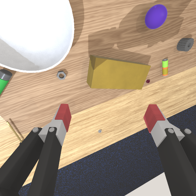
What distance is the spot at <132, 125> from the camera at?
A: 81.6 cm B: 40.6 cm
B: 40.6 cm
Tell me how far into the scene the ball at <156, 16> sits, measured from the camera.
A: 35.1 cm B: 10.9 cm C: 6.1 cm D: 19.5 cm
D: 19.5 cm
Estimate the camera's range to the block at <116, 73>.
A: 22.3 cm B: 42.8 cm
A: 22.3 cm
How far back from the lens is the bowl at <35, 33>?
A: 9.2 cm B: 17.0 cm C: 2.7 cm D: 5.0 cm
B: 17.0 cm
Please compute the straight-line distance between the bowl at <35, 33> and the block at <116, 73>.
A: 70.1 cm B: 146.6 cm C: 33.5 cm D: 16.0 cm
D: 16.0 cm
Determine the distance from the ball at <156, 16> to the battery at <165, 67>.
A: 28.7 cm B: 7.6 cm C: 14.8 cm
C: 14.8 cm
